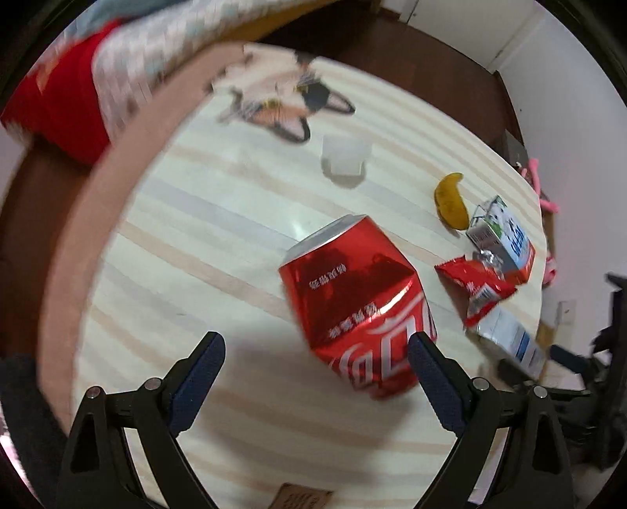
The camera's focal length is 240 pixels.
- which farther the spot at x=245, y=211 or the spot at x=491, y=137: The spot at x=491, y=137.
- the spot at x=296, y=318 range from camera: 16.8 centimeters.
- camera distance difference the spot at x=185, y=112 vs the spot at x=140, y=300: 3.3 centimeters.
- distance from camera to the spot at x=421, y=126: 21.8 centimeters.
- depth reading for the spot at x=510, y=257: 17.9 centimeters.
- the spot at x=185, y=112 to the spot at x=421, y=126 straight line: 25.5 centimeters.
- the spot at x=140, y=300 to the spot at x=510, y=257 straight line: 33.2 centimeters.
